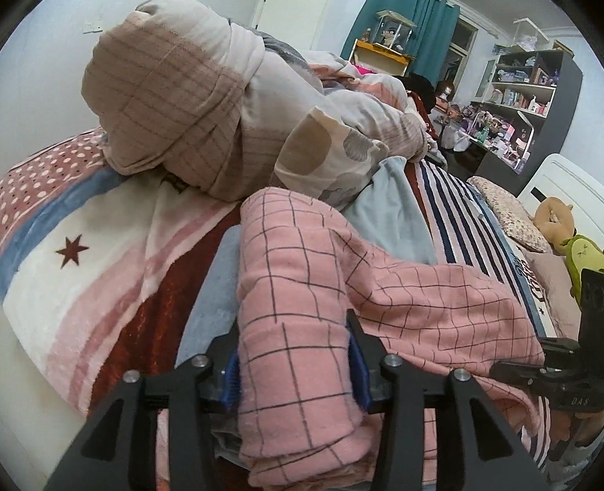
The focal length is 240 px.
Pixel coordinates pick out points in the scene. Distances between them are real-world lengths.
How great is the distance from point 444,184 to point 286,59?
0.910 metres

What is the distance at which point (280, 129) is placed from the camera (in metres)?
0.280

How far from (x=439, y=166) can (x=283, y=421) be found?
7.084 feet

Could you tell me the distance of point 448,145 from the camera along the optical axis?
1698mm

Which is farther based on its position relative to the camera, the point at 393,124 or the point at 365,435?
the point at 393,124

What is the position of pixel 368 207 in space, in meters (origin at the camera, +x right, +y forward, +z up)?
(0.094, 0.326, 0.053)

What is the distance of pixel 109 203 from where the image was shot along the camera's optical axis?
26.2 cm

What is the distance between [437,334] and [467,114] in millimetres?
3012

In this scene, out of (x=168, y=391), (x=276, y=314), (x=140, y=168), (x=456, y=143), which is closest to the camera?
(x=168, y=391)

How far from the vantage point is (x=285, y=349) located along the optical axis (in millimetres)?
75

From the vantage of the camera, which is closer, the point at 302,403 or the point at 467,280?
the point at 302,403

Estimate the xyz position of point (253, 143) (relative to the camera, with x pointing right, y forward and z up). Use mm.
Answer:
(-61, 284, 130)

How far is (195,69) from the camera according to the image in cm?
18.1

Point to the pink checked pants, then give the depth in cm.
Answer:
(306, 279), 9.7 cm

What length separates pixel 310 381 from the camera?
0.067 metres

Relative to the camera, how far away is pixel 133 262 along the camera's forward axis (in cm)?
21.6

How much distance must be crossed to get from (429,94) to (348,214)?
6.815 ft

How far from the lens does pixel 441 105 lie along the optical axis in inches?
85.33
